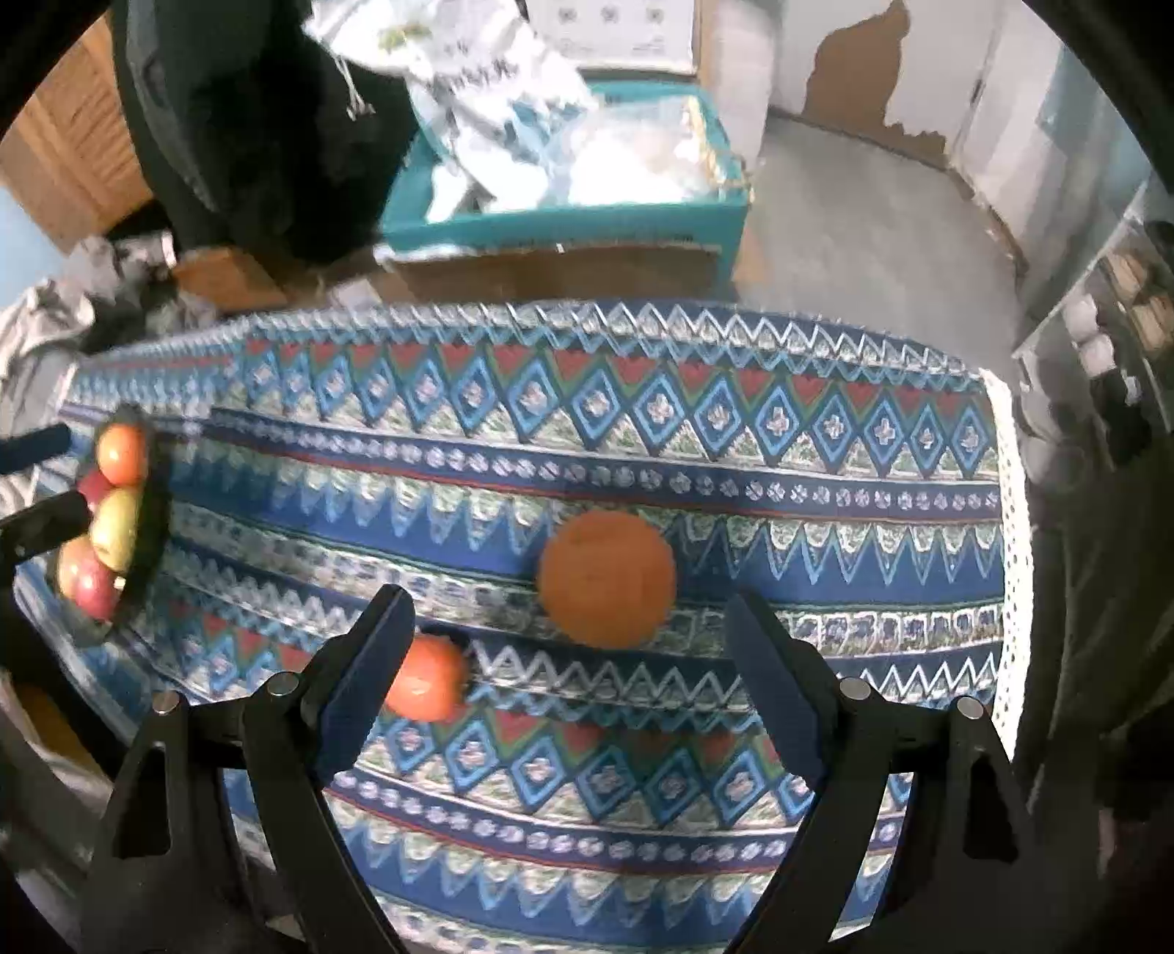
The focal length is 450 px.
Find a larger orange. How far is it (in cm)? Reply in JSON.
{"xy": [605, 571], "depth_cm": 19.0}
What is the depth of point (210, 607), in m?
0.23
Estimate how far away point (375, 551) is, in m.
0.25
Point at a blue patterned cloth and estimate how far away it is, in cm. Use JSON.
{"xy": [596, 800], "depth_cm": 19.3}
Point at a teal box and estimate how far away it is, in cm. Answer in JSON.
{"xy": [711, 220], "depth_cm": 35.2}
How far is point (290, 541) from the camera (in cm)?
25.5
